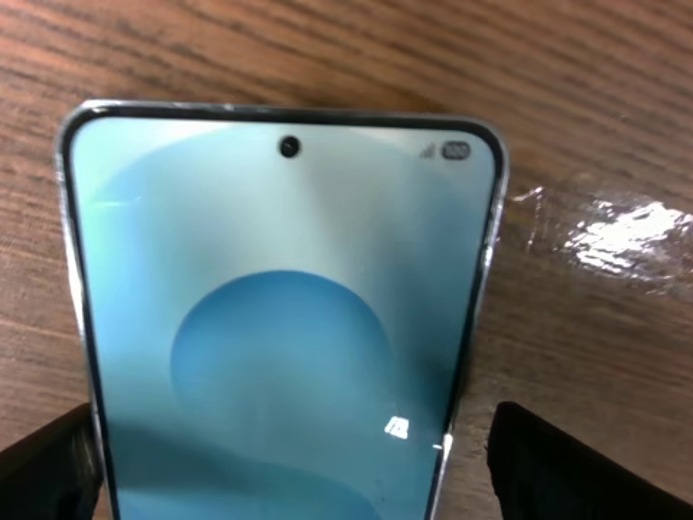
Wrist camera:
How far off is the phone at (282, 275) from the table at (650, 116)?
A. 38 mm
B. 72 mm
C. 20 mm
B
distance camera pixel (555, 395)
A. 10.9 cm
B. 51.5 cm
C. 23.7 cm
A
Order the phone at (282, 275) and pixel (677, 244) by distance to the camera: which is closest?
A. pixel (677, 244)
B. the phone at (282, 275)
B
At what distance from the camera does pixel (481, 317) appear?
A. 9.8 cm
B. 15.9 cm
A
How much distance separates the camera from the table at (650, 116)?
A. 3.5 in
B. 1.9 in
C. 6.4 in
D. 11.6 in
A
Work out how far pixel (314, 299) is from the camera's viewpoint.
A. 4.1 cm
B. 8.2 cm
B
